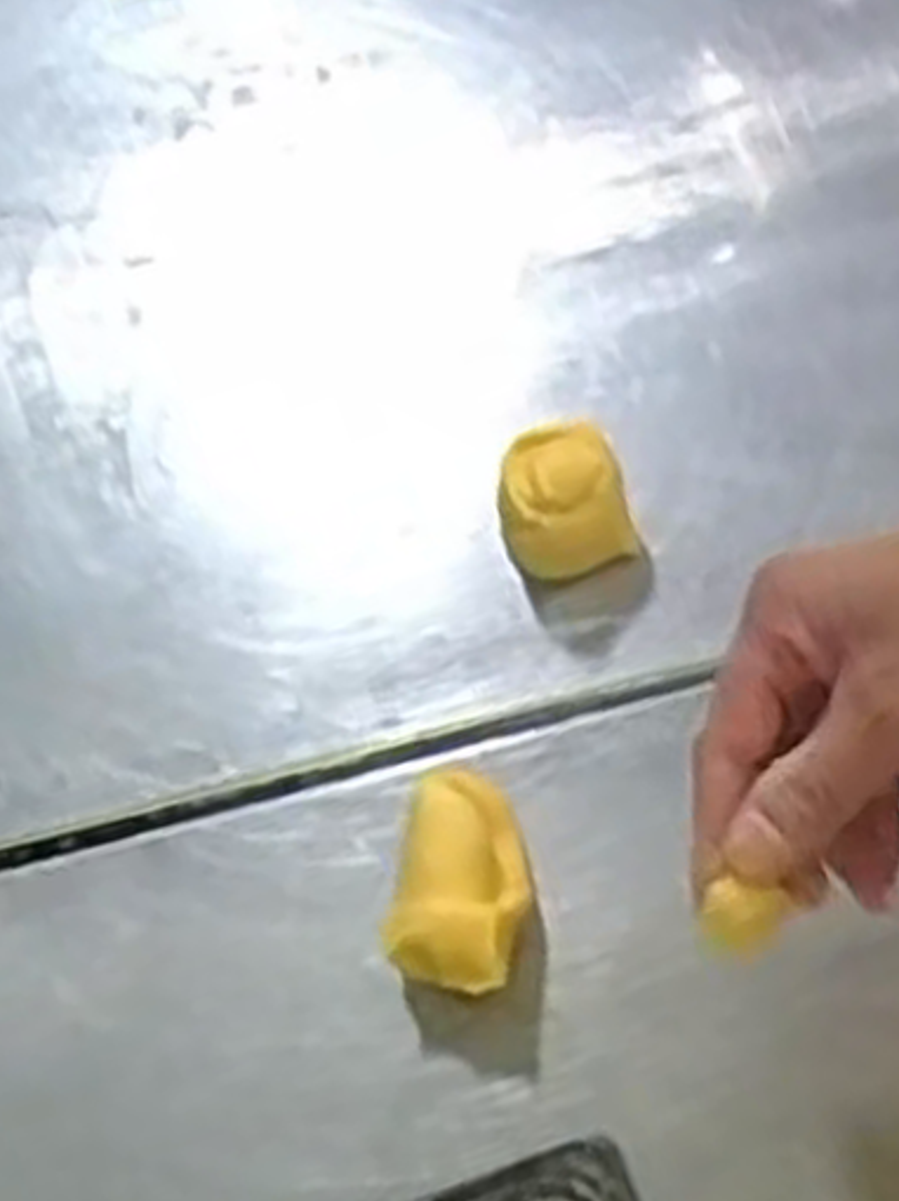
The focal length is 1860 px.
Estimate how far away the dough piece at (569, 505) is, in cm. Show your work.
Edge pixels: (540, 426), (582, 583)
Actual size ≈ 5.7 cm
Size in the image = √((582 − 540)² + (583 − 426)²) = 163 px
Distance = focal length × actual size / size in the image = 1860 × 5.7 / 163 = 65.0 cm
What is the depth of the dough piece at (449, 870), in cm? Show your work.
Edge pixels: (486, 778), (442, 997)
Actual size ≈ 7.1 cm
Size in the image = √((486 − 442)² + (997 − 778)²) = 223 px
Distance = focal length × actual size / size in the image = 1860 × 7.1 / 223 = 59.2 cm
